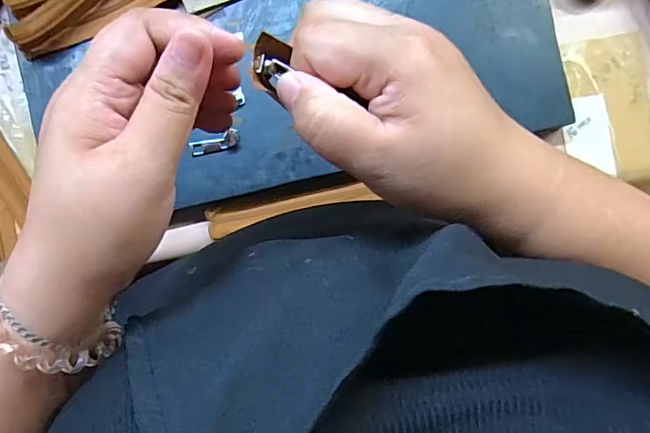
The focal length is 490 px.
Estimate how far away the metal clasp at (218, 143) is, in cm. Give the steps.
Opposite edges: (191, 152), (239, 136)
Real size ≈ 3.9 cm
Size in pixels = √((239 − 191)² + (152 − 136)²) = 51 px
Depth = focal length × real size / size in pixels = 490 × 3.9 / 51 = 37.5 cm
